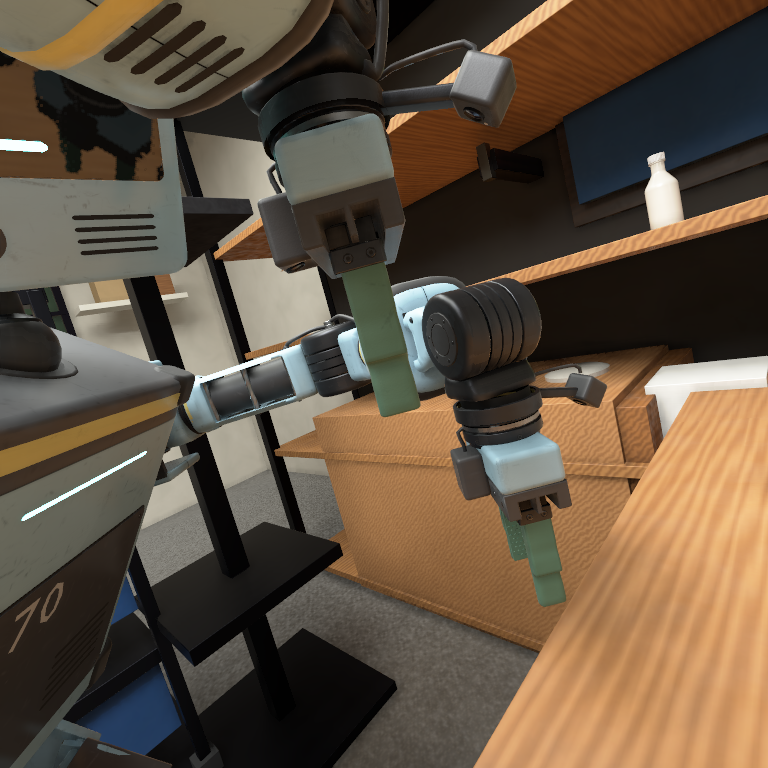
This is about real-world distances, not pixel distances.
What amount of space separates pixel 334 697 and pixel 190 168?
6.928ft

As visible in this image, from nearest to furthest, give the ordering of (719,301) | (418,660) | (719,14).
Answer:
(719,14) → (719,301) → (418,660)

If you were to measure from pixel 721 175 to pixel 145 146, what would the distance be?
4.619 feet

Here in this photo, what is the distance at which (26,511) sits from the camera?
317mm

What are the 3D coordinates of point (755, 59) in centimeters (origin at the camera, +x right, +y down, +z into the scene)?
(89.3, -78.0, 101.1)

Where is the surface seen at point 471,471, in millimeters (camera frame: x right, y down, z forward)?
(69, 69, 334)

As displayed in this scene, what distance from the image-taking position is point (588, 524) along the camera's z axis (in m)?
1.047

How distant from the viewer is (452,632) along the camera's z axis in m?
1.443

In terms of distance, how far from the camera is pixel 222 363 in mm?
3964

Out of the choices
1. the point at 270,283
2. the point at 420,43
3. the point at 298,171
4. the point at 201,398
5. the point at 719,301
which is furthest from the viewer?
the point at 270,283

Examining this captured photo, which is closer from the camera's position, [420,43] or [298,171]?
[298,171]

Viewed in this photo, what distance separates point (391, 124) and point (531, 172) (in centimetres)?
54.2

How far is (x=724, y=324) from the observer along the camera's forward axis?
4.049 feet

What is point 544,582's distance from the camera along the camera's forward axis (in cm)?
32.2

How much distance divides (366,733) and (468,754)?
0.290 meters

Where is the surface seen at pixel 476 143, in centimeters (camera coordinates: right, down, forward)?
(29.5, -76.8, 134.4)

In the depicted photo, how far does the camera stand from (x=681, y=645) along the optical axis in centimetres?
33.6

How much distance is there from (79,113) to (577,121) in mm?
1411

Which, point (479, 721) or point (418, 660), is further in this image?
point (418, 660)

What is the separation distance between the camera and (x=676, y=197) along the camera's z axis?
38.57 inches

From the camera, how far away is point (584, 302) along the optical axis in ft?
4.842

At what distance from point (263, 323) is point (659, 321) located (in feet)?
9.464

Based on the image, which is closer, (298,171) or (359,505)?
(298,171)
